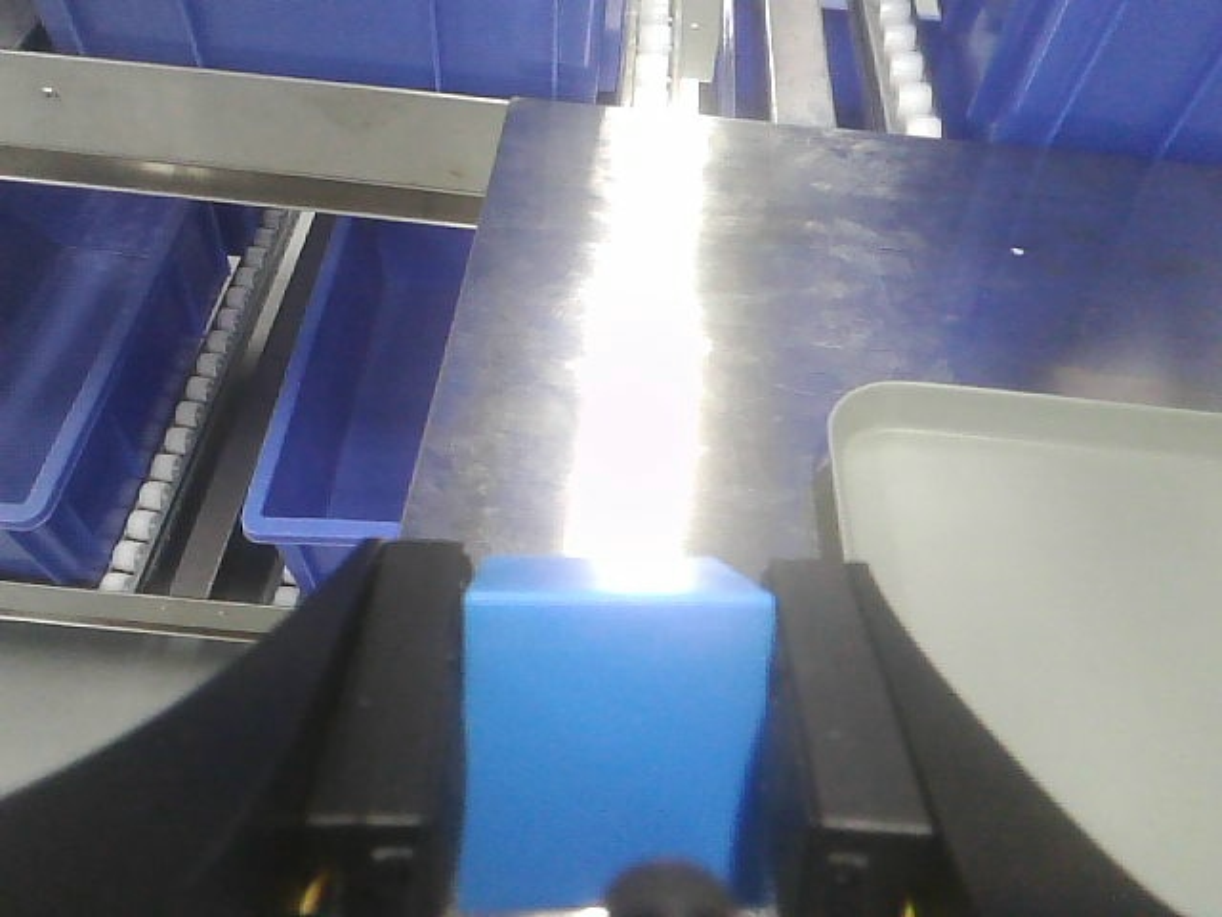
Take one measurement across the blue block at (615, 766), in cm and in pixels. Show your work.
True size: about 3.2 cm
Edge pixels: (613, 875), (620, 570)
Apparent size = sqrt((620 - 613)^2 + (875 - 570)^2) = 305 px
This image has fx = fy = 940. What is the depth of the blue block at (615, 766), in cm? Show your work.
Depth = focal length * true size / apparent size = 940 * 3.2 / 305 = 9.9 cm
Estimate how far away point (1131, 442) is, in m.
0.361
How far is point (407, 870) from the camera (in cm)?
7.8
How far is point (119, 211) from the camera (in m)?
1.111
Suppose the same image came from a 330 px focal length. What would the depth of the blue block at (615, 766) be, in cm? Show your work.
Depth = focal length * true size / apparent size = 330 * 3.2 / 305 = 3.5 cm
